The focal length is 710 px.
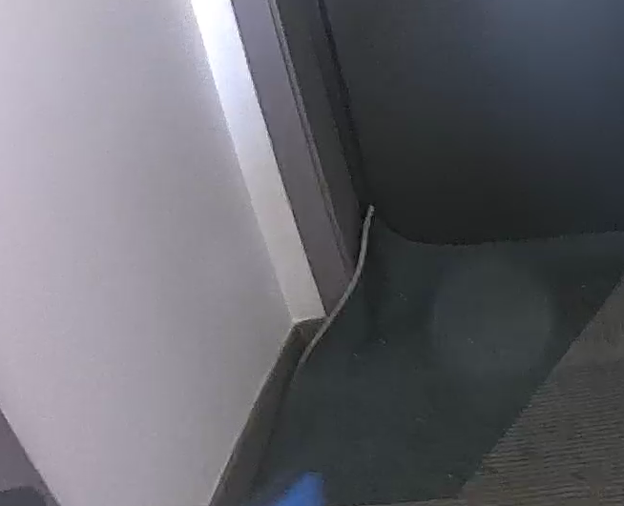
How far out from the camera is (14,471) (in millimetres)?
590

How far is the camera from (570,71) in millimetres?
1097

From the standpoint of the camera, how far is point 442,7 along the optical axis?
3.675 feet

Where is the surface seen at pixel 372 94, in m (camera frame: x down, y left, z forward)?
(-0.278, -0.099, 1.222)

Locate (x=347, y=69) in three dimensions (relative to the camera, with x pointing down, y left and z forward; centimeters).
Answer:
(-32.2, -5.4, 121.6)

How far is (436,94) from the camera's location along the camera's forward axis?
118.7cm

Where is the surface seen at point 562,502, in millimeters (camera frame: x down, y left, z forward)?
(307, -300, 790)

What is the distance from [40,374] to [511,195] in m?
0.863

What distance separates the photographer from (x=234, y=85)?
108.6 cm

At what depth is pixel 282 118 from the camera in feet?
3.563

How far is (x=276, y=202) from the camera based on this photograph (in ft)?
3.760

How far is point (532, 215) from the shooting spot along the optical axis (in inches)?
48.04

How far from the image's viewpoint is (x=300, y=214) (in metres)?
1.143

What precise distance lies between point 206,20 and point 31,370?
625mm
